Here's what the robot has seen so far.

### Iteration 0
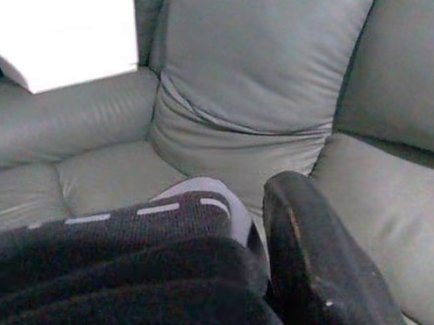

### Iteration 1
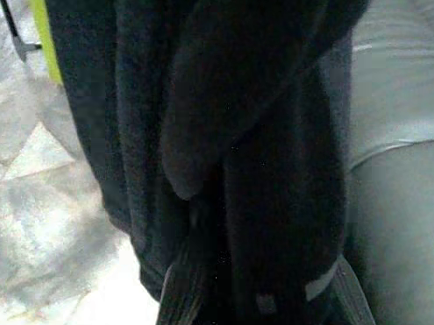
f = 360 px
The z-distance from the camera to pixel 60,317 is 64.1 centimeters.
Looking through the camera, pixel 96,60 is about 7.0 centimeters away.
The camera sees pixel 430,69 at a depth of 45.3 centimeters.
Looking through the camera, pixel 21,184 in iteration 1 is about 78.7 centimeters away.
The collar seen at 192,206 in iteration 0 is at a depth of 8.5 centimeters.
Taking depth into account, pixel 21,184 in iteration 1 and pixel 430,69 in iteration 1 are 80.7 centimeters apart.
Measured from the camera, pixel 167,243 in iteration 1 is 8.2 centimeters away.
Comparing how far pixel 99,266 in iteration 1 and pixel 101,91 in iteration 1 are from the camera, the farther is pixel 99,266 in iteration 1.
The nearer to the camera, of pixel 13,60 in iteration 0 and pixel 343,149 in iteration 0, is pixel 343,149 in iteration 0.
